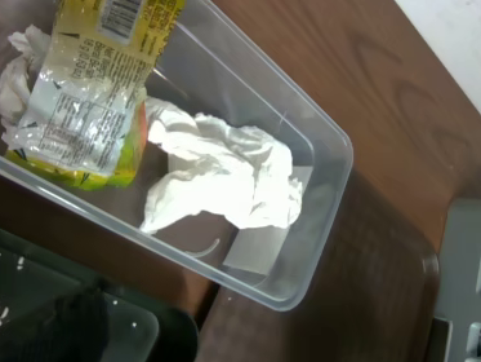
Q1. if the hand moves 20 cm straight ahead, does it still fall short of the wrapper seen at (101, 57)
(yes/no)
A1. No.

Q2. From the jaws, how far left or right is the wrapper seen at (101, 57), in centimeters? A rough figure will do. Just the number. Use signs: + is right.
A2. -10

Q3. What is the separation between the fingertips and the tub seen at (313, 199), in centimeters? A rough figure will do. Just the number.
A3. 21

